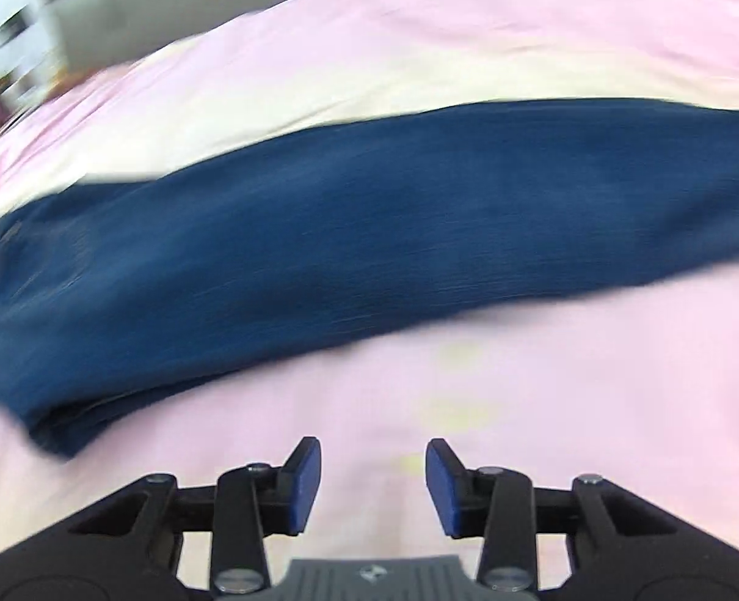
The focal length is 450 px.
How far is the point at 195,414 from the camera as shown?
0.761ft

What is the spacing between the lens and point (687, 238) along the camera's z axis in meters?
0.234

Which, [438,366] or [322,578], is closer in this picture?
[322,578]

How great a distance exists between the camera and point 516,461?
185 millimetres

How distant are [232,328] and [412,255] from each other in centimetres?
10.9

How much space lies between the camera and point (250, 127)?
41.5 cm

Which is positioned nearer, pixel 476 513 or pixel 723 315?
pixel 476 513

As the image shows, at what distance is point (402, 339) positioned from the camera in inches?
9.36

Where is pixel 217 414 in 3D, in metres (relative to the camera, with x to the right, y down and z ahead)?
(-0.082, 0.060, 0.230)

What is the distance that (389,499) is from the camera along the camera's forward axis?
0.613 ft

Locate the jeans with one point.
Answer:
(320, 247)

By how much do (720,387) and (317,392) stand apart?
22.0 centimetres

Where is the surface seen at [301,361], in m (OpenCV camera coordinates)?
(-0.037, 0.032, 0.241)

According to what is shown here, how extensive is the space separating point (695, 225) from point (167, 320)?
1.110ft

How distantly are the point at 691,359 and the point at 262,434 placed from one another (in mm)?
235

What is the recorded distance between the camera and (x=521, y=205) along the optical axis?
0.262m

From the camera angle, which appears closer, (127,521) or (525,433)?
(127,521)

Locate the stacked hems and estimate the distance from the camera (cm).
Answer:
[45,418], 23.4 cm

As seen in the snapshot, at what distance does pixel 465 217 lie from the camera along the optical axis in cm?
26.1
